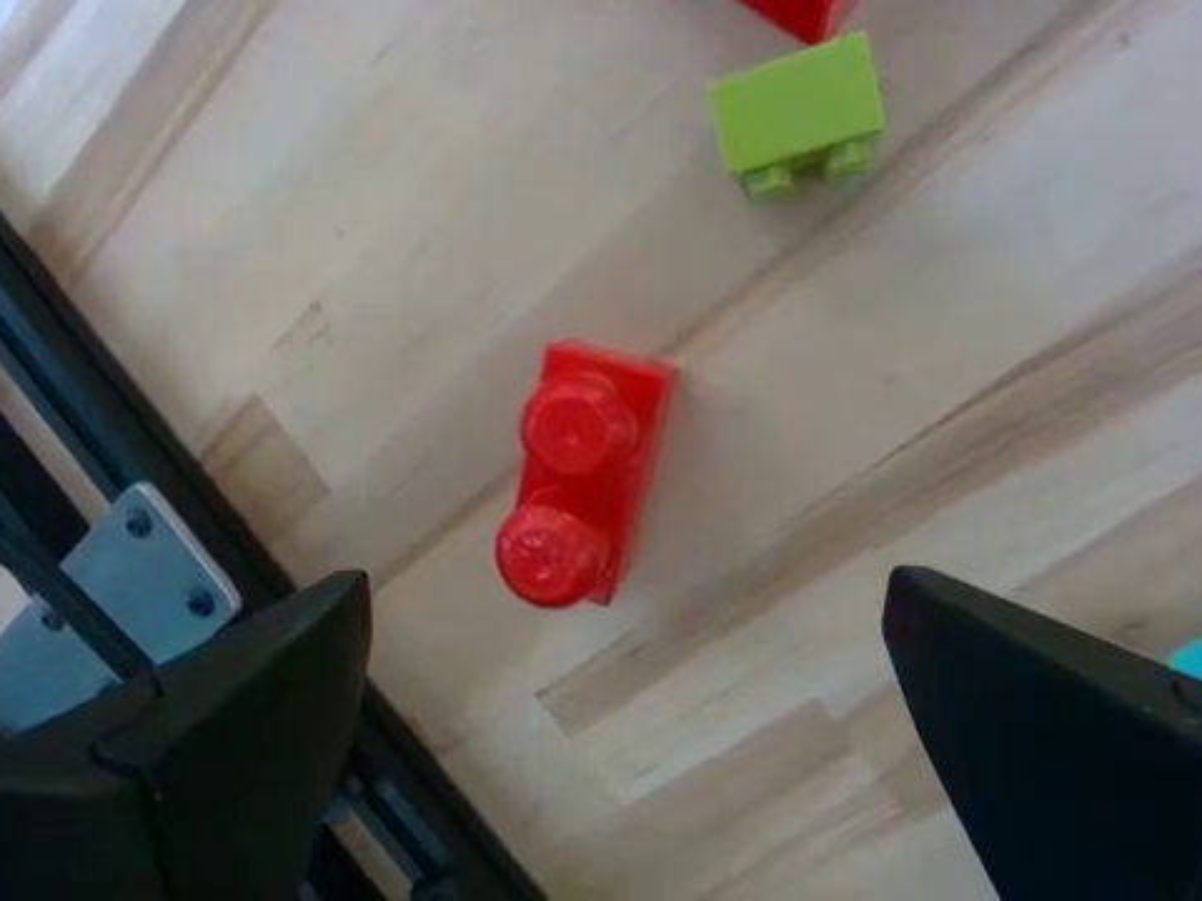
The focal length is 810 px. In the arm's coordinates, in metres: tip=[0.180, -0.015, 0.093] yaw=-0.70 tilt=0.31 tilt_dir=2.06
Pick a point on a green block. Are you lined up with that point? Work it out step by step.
Green block: pixel (800, 121)
Going straight down, the gripper lands at: (720, 436)
Offset right in the image ≈ 0.016 m
Offset up in the image ≈ 0.071 m
Image right, in the arm's axes = (cos(yaw), sin(yaw)) = (cos(-0.70), sin(-0.70)) = (0.765, -0.644)
Image up, in the arm's axes = (-sin(yaw), cos(yaw)) = (0.644, 0.765)
Move = offset right × image right + offset up × image up = 0.016 × (0.765, -0.644) + 0.071 × (0.644, 0.765) = (0.058, 0.044) m
New position = tip + move = (0.180, -0.015) + (0.058, 0.044) = (0.238, 0.029) m
Distance to move = √(0.058² + 0.044²) = 0.073 m
Lined up (within 0.02 m)? 0.073 ≥ 0.02, so no
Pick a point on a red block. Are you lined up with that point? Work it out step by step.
Red block: pixel (599, 399)
Going straight down, the gripper lands at: (720, 436)
Offset right in the image ≈ -0.024 m
Offset up in the image ≈ 0.014 m
Image right, in the arm's axes = (cos(yaw), sin(yaw)) = (cos(-0.70), sin(-0.70)) = (0.765, -0.644)
Image up, in the arm's axes = (-sin(yaw), cos(yaw)) = (0.644, 0.765)
Move = offset right × image right + offset up × image up = -0.024 × (0.765, -0.644) + 0.014 × (0.644, 0.765) = (-0.009, 0.026) m
New position = tip + move = (0.180, -0.015) + (-0.009, 0.026) = (0.171, 0.011) m
Distance to move = √((-0.009)² + 0.026²) = 0.028 m
Lined up (within 0.02 m)? 0.028 ≥ 0.02, so no
